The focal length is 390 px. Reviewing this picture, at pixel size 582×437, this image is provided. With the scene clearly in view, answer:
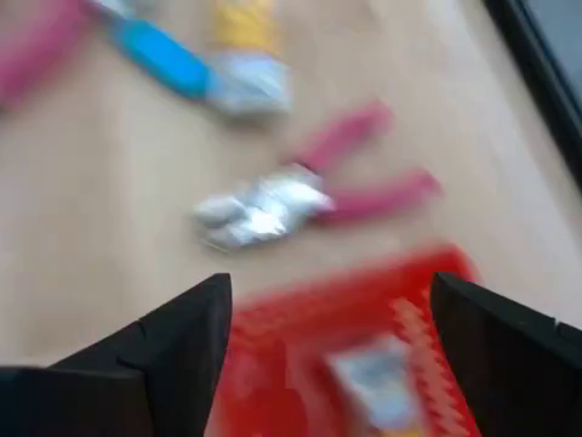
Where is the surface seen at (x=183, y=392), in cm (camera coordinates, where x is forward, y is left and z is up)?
(7.3, 2.0, -3.2)

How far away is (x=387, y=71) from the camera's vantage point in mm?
278

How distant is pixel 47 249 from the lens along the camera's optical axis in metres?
0.178

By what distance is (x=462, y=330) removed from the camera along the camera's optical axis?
89 millimetres

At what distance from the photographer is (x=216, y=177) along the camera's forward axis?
213 mm

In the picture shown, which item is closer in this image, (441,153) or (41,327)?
(41,327)

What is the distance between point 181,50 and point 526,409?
228 millimetres

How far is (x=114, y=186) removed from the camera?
7.77 inches

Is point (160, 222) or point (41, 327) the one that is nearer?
point (41, 327)

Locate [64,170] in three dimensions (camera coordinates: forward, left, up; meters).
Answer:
(0.194, 0.112, 0.024)

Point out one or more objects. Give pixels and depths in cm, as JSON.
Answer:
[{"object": "yellow-and-white packet", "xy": [374, 373], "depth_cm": 17.5}]

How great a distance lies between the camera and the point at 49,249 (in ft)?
0.584

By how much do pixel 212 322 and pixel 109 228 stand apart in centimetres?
12.4

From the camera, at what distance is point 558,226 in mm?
263

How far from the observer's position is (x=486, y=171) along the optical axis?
10.45 inches

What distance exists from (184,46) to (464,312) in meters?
0.225

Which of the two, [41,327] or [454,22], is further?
[454,22]

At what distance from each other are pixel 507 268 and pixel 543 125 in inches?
5.25
